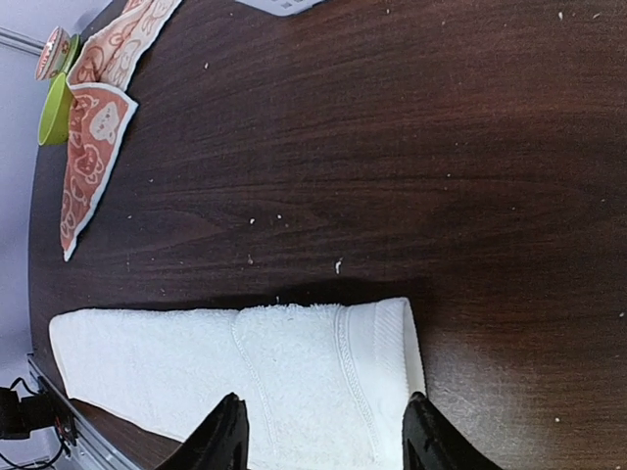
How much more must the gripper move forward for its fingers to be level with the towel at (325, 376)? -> 5.5 cm from the fingertips.
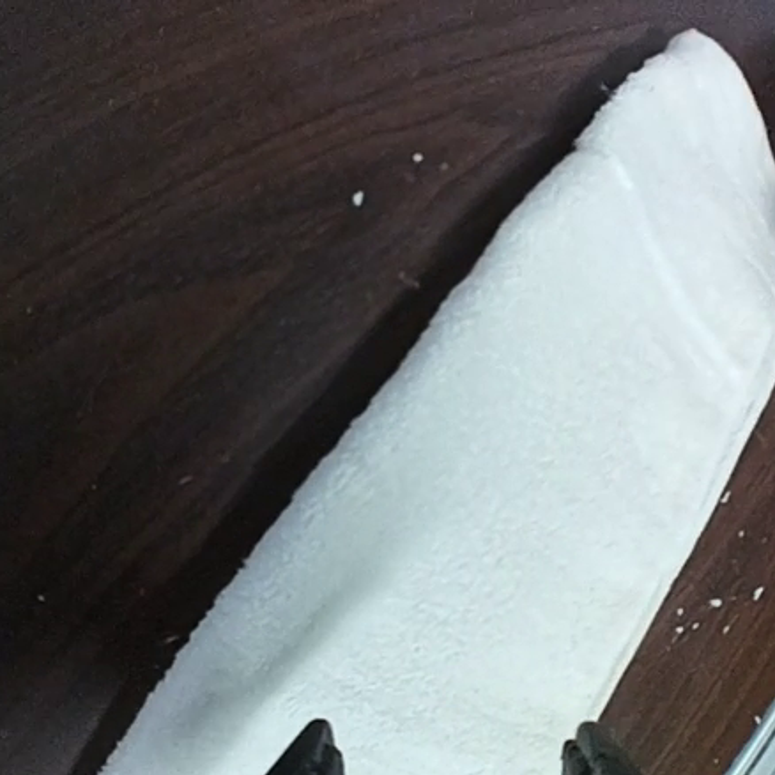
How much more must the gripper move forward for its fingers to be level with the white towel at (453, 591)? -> 5.3 cm from the fingertips.
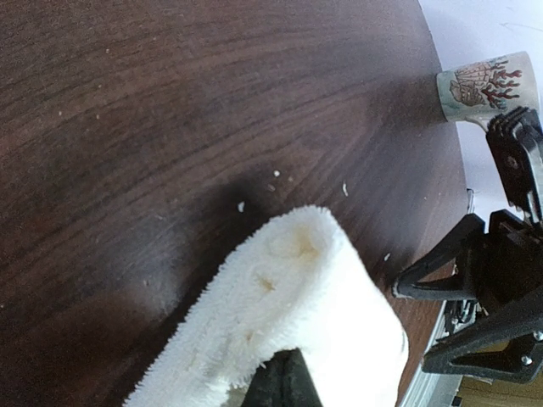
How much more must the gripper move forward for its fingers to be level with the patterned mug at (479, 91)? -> 25.7 cm from the fingertips.
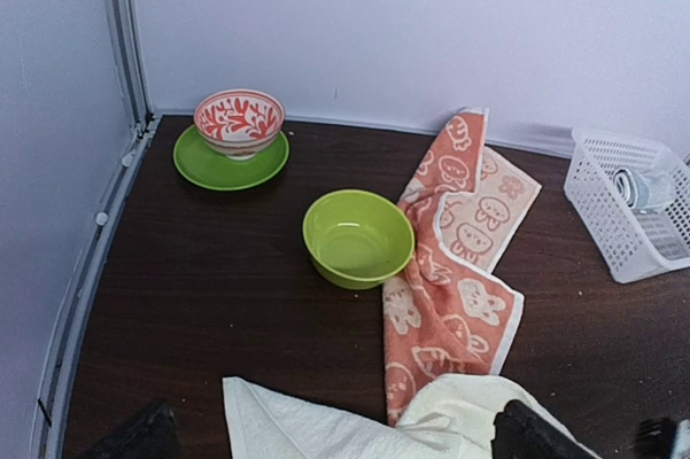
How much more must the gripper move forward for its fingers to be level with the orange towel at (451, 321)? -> 24.2 cm from the fingertips.
